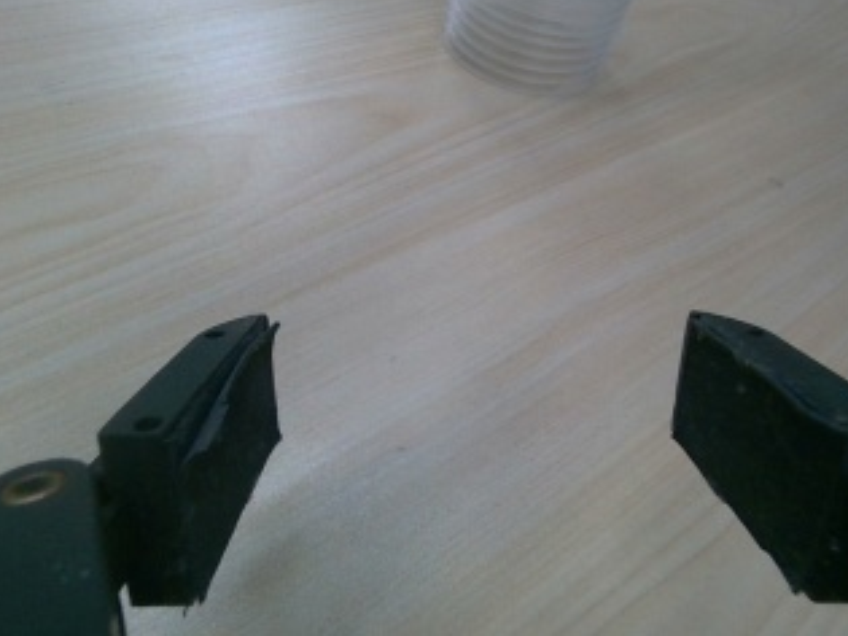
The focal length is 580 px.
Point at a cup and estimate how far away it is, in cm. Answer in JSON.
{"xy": [528, 36], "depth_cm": 21.2}
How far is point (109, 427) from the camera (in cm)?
6.5
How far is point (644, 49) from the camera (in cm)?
26.6
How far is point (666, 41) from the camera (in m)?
0.275
